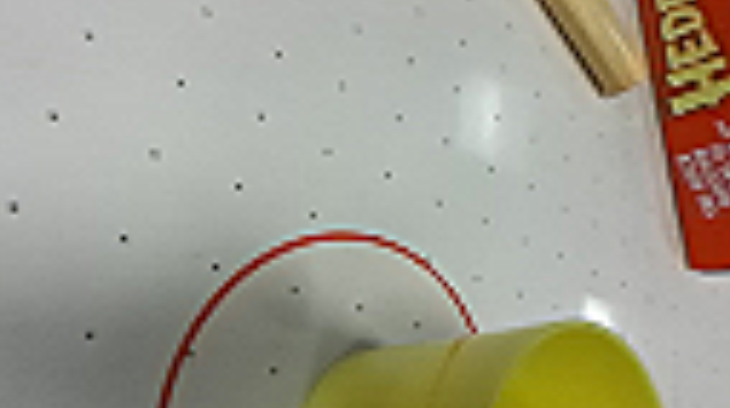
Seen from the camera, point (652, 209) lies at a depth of 284 mm.
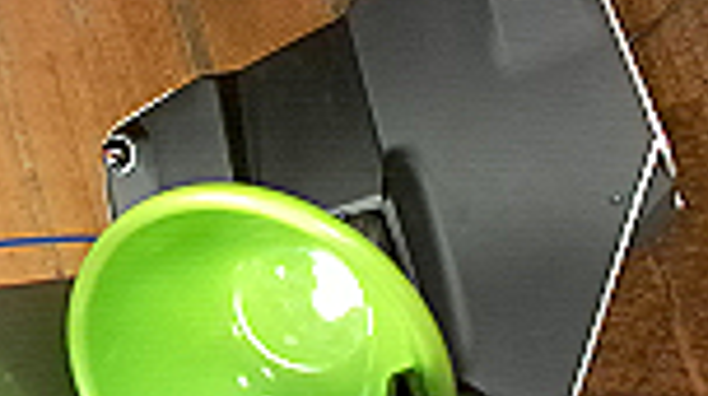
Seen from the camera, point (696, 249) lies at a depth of 569 mm.
